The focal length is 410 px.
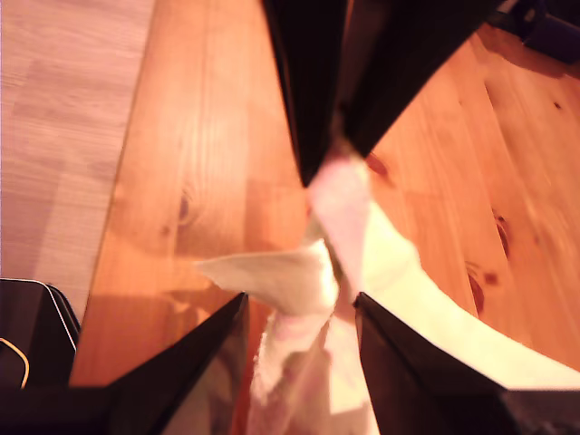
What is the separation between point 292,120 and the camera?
0.093 m

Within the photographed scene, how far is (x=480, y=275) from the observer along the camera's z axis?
341 mm

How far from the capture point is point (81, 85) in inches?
48.65

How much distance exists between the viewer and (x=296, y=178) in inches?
12.81

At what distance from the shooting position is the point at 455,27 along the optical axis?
0.078 m

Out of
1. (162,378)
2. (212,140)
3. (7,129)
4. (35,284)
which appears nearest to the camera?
(162,378)

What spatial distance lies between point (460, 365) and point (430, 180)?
1.015ft

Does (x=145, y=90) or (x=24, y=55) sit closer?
(x=145, y=90)

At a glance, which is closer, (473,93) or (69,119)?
(473,93)

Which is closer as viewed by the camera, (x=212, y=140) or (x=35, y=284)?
(x=212, y=140)

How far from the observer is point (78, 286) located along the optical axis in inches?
39.32

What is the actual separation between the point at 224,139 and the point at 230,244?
9.0 cm

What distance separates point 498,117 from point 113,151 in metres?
1.029

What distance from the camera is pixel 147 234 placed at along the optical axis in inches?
10.41

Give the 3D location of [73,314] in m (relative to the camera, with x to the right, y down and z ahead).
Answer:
(-0.510, 0.223, 0.956)

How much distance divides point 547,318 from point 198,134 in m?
0.319

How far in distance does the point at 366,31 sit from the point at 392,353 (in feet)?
0.241

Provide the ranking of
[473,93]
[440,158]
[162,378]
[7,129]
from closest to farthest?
[162,378] → [440,158] → [473,93] → [7,129]

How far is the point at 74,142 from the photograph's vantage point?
114.7 cm

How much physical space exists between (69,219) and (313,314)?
1.098 metres

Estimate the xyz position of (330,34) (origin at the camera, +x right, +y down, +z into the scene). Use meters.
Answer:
(0.006, -0.034, 0.076)

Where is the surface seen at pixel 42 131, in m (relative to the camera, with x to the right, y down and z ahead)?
(-0.691, -0.234, 1.132)

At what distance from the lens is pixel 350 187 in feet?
0.333
